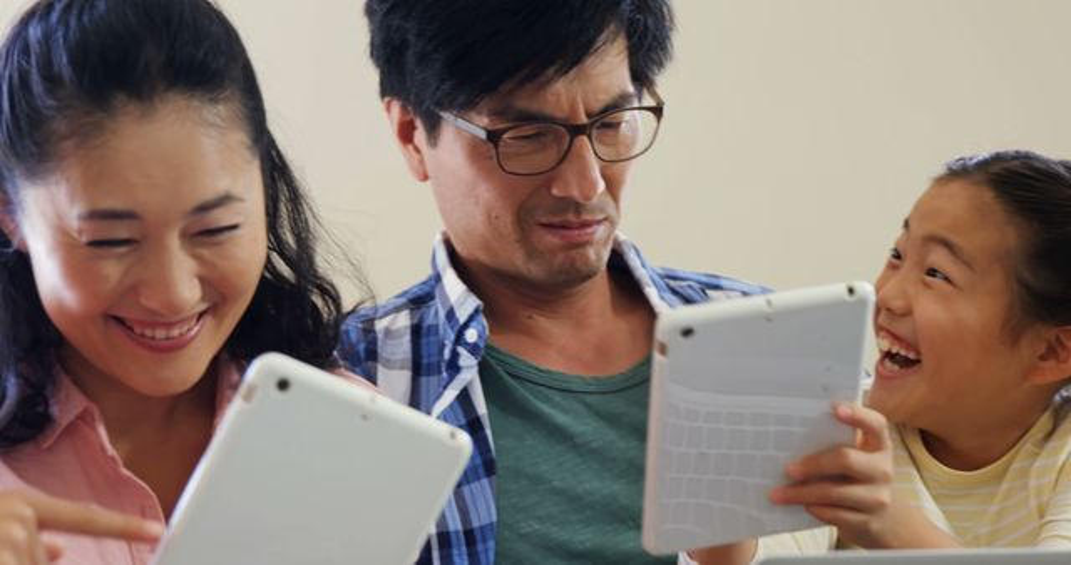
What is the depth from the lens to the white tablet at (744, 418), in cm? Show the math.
Edges: (758, 295), (758, 537)
True span across the view ≈ 13.4 cm
Span in pixels = 537 - 295 = 242 px
Focal length ≈ 2210 px
Depth = focal length * true span / span in pixels = 2210 * 13.4 / 242 = 122.4 cm
